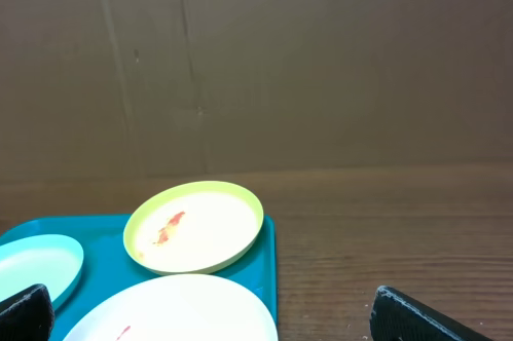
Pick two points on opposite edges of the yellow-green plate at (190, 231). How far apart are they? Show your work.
Actual size ≈ 18.5 cm
Opposite edges: (124, 229), (261, 225)
Size in the image = √((261 - 124)² + (229 - 225)²) = 137 px
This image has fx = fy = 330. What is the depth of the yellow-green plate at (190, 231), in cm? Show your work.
Depth = focal length · actual size / size in the image = 330 · 18.5 / 137 = 44.6 cm
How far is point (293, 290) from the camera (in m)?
0.346
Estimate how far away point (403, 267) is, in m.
0.351
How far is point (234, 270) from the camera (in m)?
0.382
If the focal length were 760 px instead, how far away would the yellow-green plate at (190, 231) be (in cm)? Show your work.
Depth = focal length · actual size / size in the image = 760 · 18.5 / 137 = 102.6 cm
